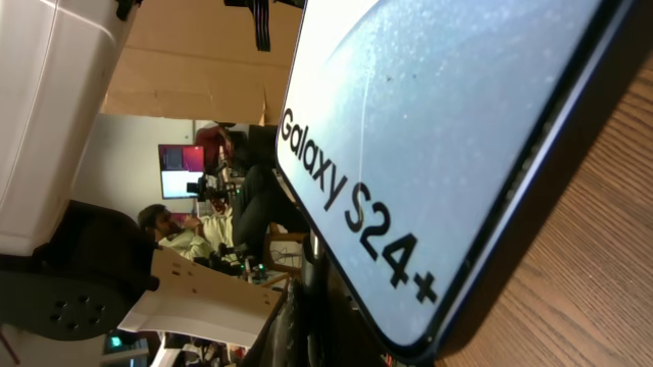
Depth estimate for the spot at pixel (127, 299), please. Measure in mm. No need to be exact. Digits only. 258
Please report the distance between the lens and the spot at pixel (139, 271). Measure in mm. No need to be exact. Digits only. 273
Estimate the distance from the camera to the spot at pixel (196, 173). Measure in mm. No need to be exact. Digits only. 2475
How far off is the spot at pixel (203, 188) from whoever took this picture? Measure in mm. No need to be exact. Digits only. 2388
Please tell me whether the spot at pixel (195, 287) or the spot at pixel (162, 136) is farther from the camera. spot at pixel (162, 136)
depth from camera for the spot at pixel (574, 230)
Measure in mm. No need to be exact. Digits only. 255
